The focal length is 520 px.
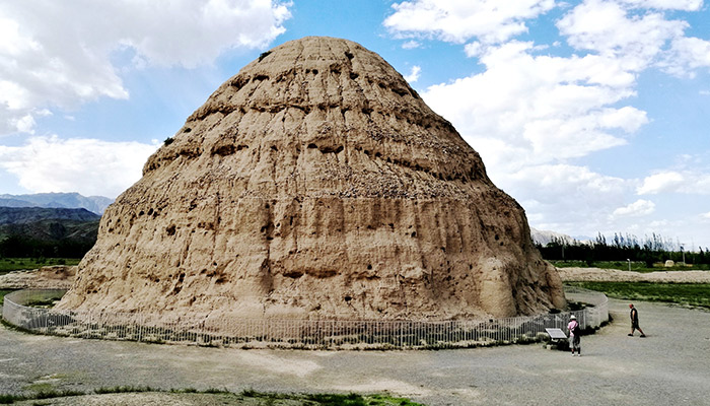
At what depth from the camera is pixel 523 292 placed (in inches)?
1084

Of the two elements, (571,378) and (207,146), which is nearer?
(571,378)

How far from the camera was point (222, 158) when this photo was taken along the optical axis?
28.9 m

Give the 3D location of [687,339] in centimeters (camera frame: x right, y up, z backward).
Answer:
(1574, -647, -2478)

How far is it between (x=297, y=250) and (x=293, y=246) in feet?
1.01

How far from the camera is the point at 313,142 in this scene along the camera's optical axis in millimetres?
27953

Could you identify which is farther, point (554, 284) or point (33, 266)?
point (33, 266)

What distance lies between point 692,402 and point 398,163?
1745 centimetres

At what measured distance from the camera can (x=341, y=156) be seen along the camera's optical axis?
2781cm

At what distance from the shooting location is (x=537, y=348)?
21.7 metres

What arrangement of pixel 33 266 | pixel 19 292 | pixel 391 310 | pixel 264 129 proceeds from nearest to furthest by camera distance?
pixel 391 310
pixel 264 129
pixel 19 292
pixel 33 266

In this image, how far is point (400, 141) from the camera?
2895 cm

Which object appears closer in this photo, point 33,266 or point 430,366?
point 430,366

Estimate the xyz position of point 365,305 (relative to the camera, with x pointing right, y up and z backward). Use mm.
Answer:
(474, -4533, -23250)

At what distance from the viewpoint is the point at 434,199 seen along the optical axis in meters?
26.3

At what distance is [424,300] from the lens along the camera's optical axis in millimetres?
23469

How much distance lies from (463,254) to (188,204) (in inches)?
557

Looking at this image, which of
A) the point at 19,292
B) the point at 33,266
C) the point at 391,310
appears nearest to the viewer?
the point at 391,310

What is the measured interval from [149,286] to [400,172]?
1392 centimetres

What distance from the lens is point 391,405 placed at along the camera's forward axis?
43.0 feet

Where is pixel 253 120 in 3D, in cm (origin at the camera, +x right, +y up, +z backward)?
(-586, 475, -3006)

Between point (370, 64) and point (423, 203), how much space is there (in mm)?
11807

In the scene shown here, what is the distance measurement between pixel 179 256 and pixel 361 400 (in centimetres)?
1506
